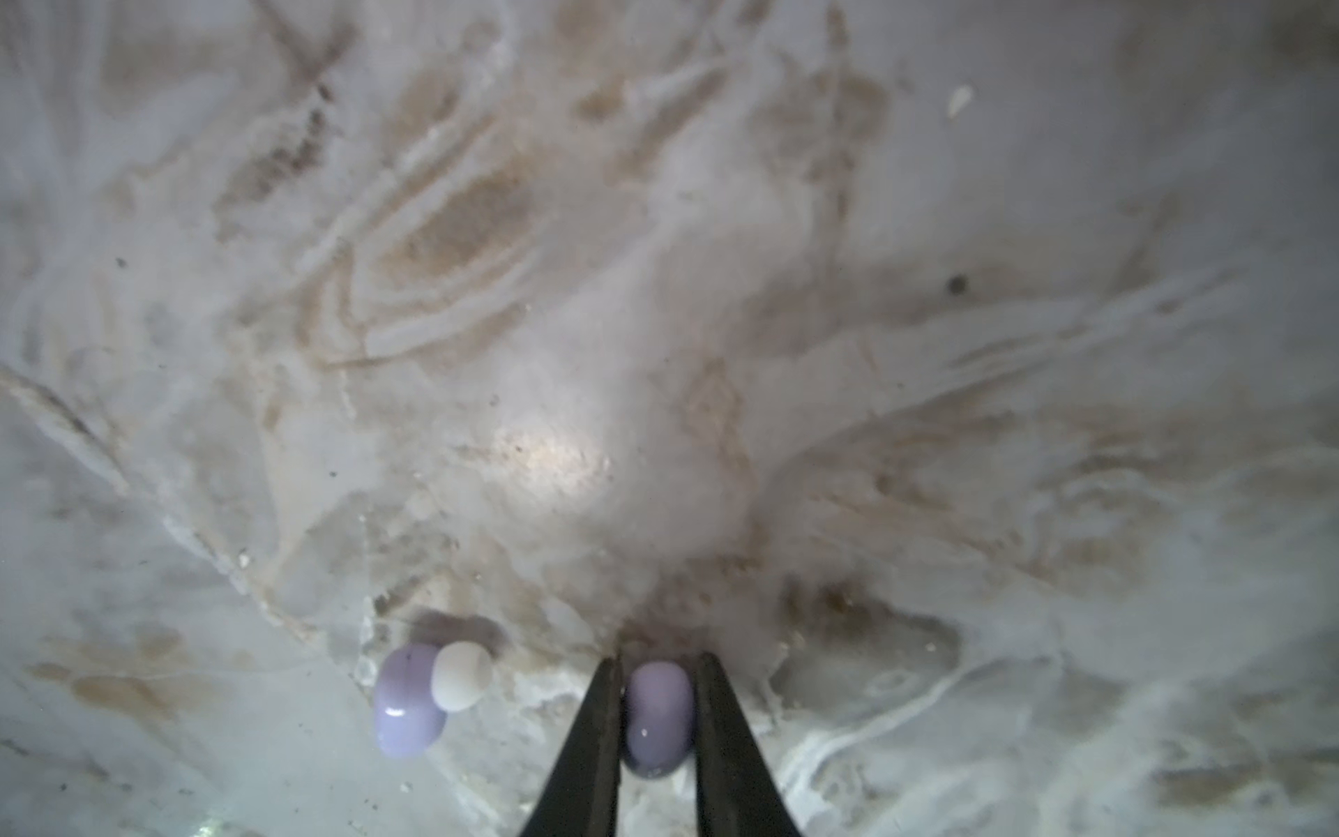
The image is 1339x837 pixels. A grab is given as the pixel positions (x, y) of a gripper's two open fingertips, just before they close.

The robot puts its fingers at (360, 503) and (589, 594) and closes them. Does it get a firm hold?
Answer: No

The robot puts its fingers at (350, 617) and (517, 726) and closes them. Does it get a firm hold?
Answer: Yes

